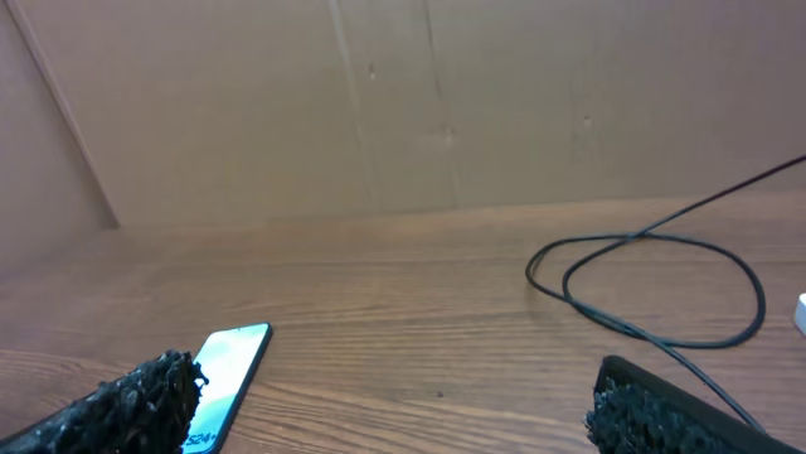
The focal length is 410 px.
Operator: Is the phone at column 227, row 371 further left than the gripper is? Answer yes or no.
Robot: Yes
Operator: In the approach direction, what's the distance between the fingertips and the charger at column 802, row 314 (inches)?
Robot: Roughly 7.2 in
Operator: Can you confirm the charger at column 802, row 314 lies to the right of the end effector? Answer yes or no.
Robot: Yes
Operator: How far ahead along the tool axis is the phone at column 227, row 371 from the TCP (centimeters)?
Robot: Roughly 22.8 cm
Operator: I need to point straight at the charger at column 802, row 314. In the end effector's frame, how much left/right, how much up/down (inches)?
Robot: Right: 12.0 in / down: 4.6 in
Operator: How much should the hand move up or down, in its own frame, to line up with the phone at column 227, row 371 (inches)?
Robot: Down: 8.8 in
